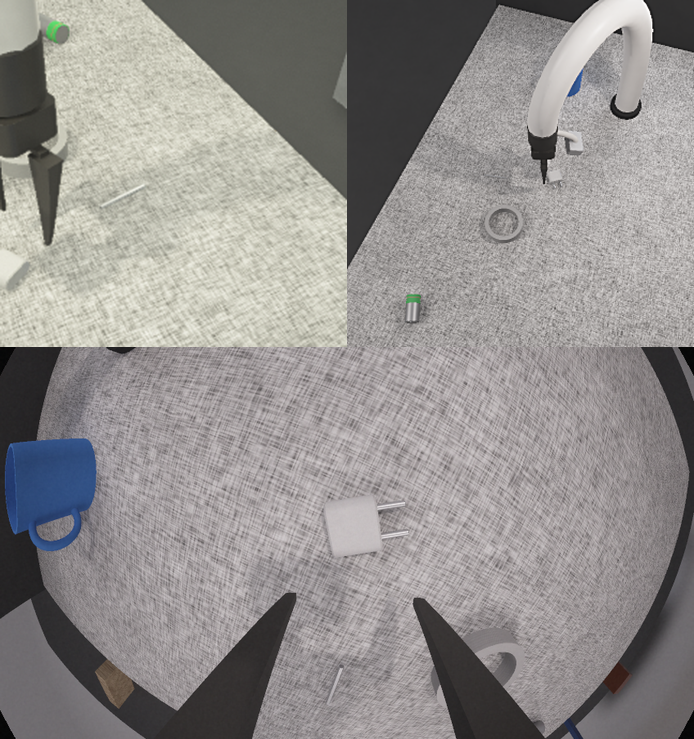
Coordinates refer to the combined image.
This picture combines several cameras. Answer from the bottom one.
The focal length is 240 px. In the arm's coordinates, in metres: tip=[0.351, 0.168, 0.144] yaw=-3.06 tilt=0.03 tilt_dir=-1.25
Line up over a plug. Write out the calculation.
Plug: at (358, 525)
Where the gripper would land: (355, 567)
Offset right in the image: about 0.000 m
Offset up in the image: about 0.035 m
Image right, in the arm's axes = (cos(yaw), sin(yaw)) = (cos(-3.06), sin(-3.06)) = (-0.997, -0.082)
Image up, in the arm's axes = (-sin(yaw), cos(yaw)) = (0.082, -0.997)
Move = offset right * image right + offset up * image up = 0.000 * (-0.997, -0.082) + 0.035 * (0.082, -0.997) = (0.003, -0.035) m
Target = tip + move = (0.351, 0.168) + (0.003, -0.035) = (0.354, 0.133) m
Length of the move = sqrt(0.003^2 + (-0.035)^2) = 0.035 m
Lined up to begin with (within 0.02 m)? 0.035 >= 0.02, so no
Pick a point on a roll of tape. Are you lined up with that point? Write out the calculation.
Roll of tape: at (488, 645)
Where the gripper would land: (355, 567)
Offset right in the image: about 0.116 m
Offset up in the image: about -0.061 m
Image right, in the arm's axes = (cos(yaw), sin(yaw)) = (cos(-3.06), sin(-3.06)) = (-0.997, -0.082)
Image up, in the arm's axes = (-sin(yaw), cos(yaw)) = (0.082, -0.997)
Move = offset right * image right + offset up * image up = 0.116 * (-0.997, -0.082) + (-0.061) * (0.082, -0.997) = (-0.121, 0.051) m
Target = tip + move = (0.351, 0.168) + (-0.121, 0.051) = (0.230, 0.219) m
Length of the move = sqrt((-0.121)^2 + 0.051^2) = 0.131 m
Lined up (within 0.02 m)? 0.131 >= 0.02, so no
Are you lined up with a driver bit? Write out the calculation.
Driver bit: at (334, 683)
Where the gripper would land: (355, 567)
Offset right in the image: about -0.012 m
Offset up in the image: about -0.122 m
Image right, in the arm's axes = (cos(yaw), sin(yaw)) = (cos(-3.06), sin(-3.06)) = (-0.997, -0.082)
Image up, in the arm's axes = (-sin(yaw), cos(yaw)) = (0.082, -0.997)
Move = offset right * image right + offset up * image up = -0.012 * (-0.997, -0.082) + (-0.122) * (0.082, -0.997) = (0.002, 0.123) m
Target = tip + move = (0.351, 0.168) + (0.002, 0.123) = (0.353, 0.291) m
Length of the move = sqrt(0.002^2 + 0.123^2) = 0.123 m
Lined up (within 0.02 m)? 0.123 >= 0.02, so no
